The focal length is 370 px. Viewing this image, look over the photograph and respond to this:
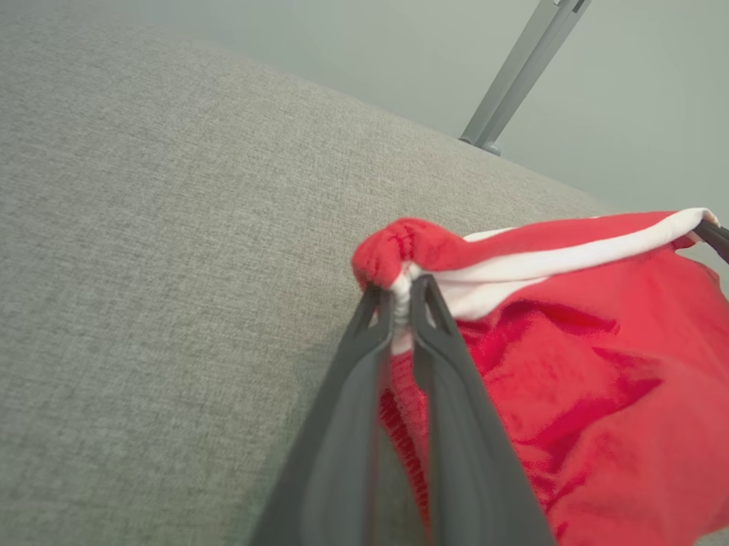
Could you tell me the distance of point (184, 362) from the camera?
0.124 metres

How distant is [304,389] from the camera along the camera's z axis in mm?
131

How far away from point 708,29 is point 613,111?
6.16 inches

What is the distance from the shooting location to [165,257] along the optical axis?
0.144 metres

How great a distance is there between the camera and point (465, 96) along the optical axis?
1.882 feet

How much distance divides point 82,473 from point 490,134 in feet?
2.200

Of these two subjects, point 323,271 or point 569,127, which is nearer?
point 323,271

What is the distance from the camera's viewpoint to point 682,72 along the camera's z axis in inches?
20.49

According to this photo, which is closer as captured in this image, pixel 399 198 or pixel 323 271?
pixel 323 271

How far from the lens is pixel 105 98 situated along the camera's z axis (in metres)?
0.190

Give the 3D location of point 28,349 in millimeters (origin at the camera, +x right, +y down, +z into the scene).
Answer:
(-98, 22, 113)

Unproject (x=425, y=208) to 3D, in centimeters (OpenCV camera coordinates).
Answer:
(3.7, -3.9, 21.8)

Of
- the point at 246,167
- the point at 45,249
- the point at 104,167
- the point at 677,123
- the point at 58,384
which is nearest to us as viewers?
the point at 58,384

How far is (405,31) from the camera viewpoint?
0.511 m

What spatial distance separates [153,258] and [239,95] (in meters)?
0.139

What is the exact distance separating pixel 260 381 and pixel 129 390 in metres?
0.037

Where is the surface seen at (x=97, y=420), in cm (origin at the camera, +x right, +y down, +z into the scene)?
(-7.4, 4.1, 10.8)

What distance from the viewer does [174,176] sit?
0.170 meters

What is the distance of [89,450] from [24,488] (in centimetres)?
1.5

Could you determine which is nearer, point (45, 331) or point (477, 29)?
point (45, 331)

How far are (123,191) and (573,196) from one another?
13.47 inches

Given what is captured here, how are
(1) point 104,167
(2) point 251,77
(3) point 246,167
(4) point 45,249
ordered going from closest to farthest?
(4) point 45,249
(1) point 104,167
(3) point 246,167
(2) point 251,77

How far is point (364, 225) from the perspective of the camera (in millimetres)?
190
